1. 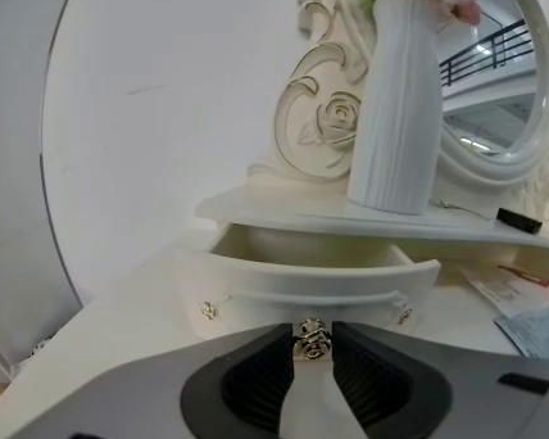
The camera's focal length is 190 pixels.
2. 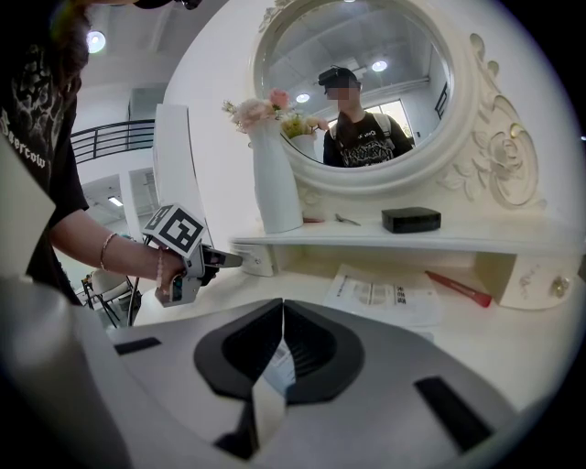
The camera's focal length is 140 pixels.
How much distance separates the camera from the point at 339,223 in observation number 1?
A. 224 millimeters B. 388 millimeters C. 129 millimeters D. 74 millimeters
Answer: C
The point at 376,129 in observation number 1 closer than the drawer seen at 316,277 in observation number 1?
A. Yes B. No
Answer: B
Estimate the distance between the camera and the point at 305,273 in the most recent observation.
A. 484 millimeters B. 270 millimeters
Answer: B
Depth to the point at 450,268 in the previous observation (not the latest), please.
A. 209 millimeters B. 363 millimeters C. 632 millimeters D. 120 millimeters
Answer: A
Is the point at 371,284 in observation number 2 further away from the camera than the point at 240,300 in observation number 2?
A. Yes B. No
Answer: B
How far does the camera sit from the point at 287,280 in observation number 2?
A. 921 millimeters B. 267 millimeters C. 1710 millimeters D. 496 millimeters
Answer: B
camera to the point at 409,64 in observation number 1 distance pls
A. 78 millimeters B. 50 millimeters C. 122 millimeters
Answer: C
